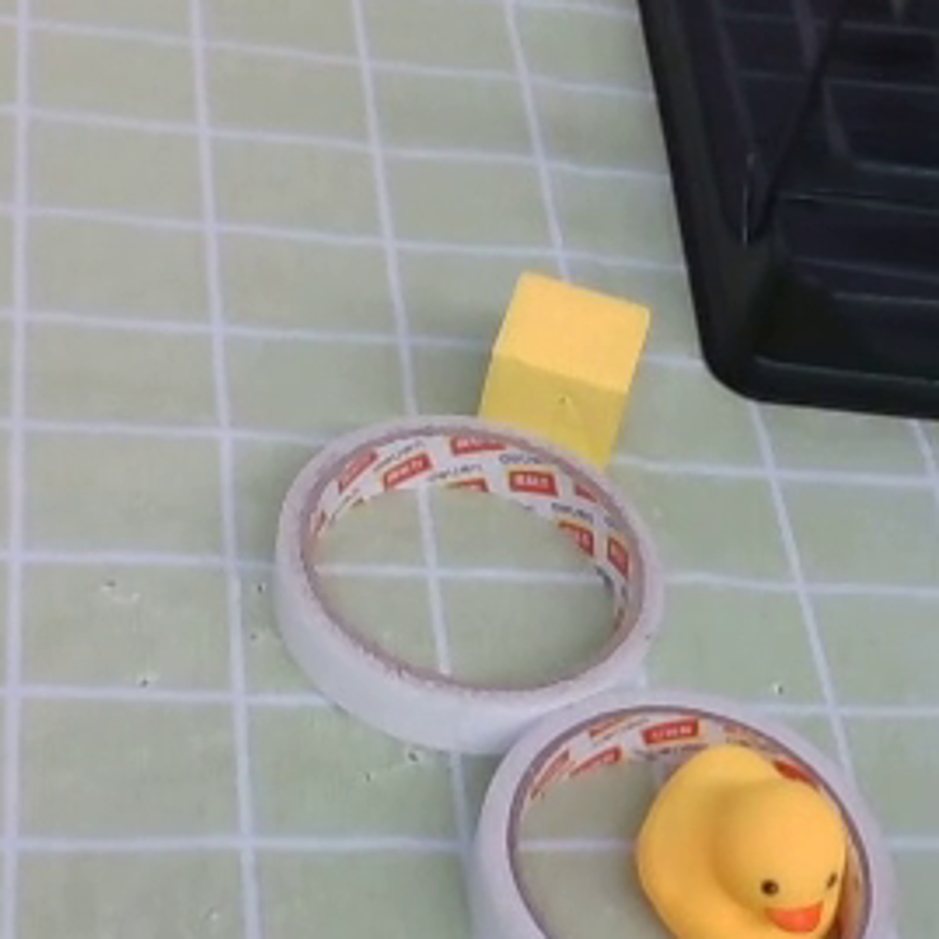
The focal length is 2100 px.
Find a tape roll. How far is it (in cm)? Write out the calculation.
Pixel: (445, 713)
Edges: (274, 586), (661, 586)
Span in the image = 661 − 274 = 387 px
Physical span ≈ 9.3 cm
Distance = focal length × physical span / span in the image = 2100 × 9.3 / 387 = 50.5 cm
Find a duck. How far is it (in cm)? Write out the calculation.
Pixel: (745, 846)
Edges: (646, 813), (836, 908)
Span in the image = √((836 − 646)² + (908 − 813)²) = 212 px
Physical span ≈ 4.9 cm
Distance = focal length × physical span / span in the image = 2100 × 4.9 / 212 = 48.5 cm
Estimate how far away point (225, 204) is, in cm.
58.4
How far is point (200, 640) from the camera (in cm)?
48.8
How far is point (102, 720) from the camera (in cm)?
46.8
